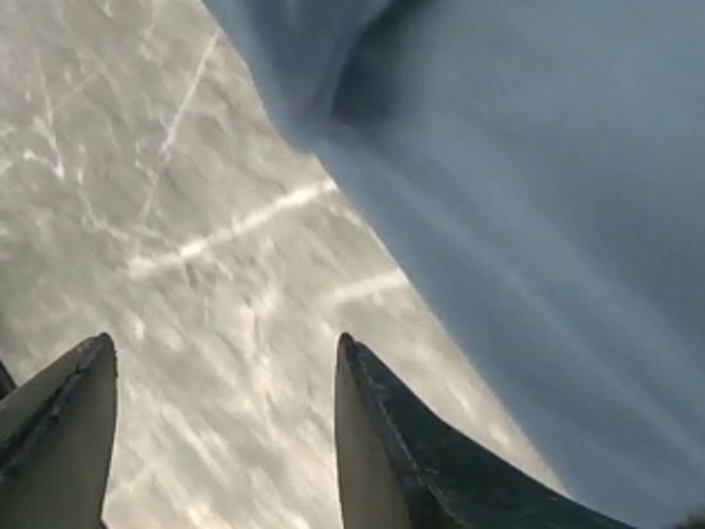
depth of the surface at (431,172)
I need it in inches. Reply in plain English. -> The camera sees the surface at (431,172) at a depth of 8.3 in.
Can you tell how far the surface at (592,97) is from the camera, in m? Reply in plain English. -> In camera coordinates, the surface at (592,97) has a depth of 0.185 m.
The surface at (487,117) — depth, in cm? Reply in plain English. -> The z-distance from the camera to the surface at (487,117) is 19.9 cm.
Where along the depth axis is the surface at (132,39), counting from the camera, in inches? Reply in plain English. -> The camera sees the surface at (132,39) at a depth of 10.4 in.
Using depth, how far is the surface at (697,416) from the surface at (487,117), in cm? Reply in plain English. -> The segment joining the surface at (697,416) and the surface at (487,117) has a length of 7.7 cm.
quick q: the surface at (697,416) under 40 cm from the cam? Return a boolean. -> True
